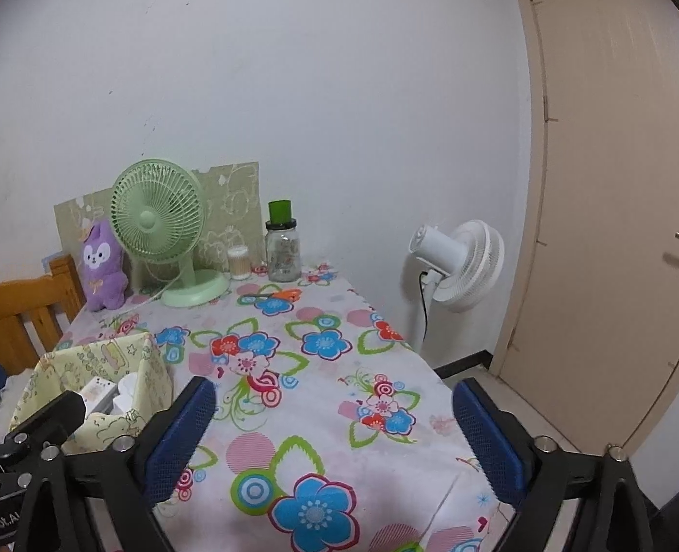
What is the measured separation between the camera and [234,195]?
71.1cm

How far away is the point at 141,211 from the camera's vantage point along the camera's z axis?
0.453 meters

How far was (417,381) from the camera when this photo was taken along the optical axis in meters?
0.386

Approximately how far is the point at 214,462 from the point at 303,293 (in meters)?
0.417

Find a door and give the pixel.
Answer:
(627, 207)

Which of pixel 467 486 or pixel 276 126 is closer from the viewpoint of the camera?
pixel 467 486

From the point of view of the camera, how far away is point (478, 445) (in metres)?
0.080

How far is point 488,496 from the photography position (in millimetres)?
212

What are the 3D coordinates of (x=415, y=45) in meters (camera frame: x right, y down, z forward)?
(0.237, -0.718, 0.702)

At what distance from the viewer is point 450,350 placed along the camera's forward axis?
125.3 centimetres

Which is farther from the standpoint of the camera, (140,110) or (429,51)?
(429,51)

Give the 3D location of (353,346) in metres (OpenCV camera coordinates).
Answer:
(0.022, 0.111, 0.465)

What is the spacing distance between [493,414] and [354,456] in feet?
0.822

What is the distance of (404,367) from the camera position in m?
0.413

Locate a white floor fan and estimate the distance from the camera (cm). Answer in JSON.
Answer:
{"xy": [462, 265], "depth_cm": 79.0}

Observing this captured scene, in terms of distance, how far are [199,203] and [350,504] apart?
1.712ft

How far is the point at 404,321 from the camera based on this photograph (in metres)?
1.070

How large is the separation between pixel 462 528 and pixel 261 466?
0.218 metres

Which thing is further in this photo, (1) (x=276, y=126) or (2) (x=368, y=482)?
(1) (x=276, y=126)
